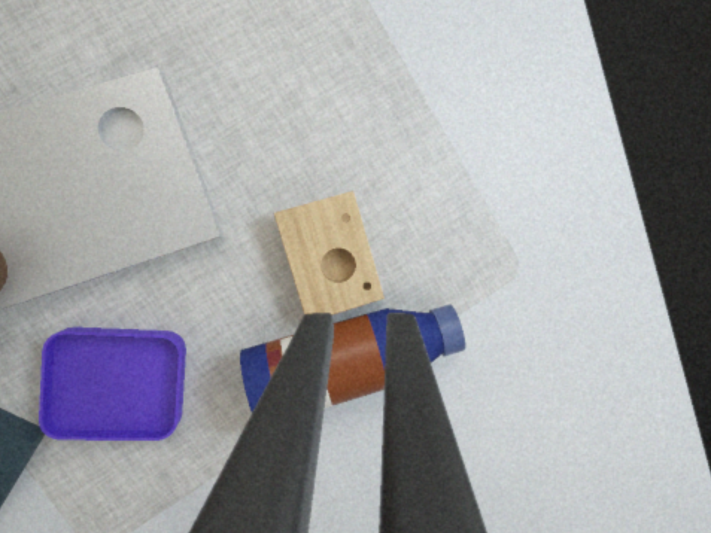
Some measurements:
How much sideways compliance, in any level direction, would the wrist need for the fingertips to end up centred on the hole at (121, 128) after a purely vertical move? ~136 mm
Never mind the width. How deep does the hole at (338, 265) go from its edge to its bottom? ~15 mm
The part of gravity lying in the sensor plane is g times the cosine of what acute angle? ~83 deg
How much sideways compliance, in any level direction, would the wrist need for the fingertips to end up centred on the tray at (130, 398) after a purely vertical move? ~144 mm
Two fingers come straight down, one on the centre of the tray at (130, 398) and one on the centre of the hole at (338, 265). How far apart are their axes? ~148 mm
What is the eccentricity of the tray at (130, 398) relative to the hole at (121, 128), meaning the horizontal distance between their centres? ~148 mm
